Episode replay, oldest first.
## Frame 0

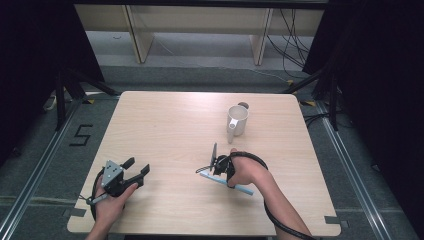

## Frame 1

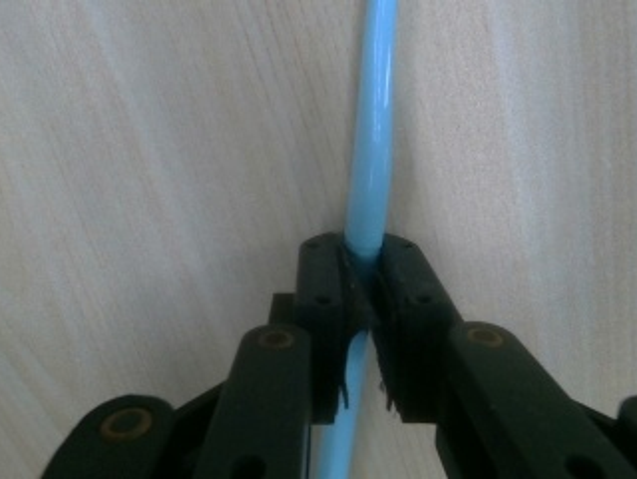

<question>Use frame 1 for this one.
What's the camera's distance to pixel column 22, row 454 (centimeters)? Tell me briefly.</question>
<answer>Maybe 13.8 cm.</answer>
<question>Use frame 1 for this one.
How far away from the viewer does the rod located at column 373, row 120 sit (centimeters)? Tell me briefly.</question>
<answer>9.7 cm.</answer>
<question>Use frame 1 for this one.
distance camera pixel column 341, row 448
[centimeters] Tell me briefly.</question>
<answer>10.9 cm from the camera.</answer>
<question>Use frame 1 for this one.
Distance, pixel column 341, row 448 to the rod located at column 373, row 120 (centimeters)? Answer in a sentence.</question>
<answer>They're about 8.0 cm apart.</answer>
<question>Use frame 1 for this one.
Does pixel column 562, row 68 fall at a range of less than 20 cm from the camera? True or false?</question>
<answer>true</answer>
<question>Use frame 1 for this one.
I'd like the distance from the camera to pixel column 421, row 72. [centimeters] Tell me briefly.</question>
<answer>Approximately 9.4 cm.</answer>
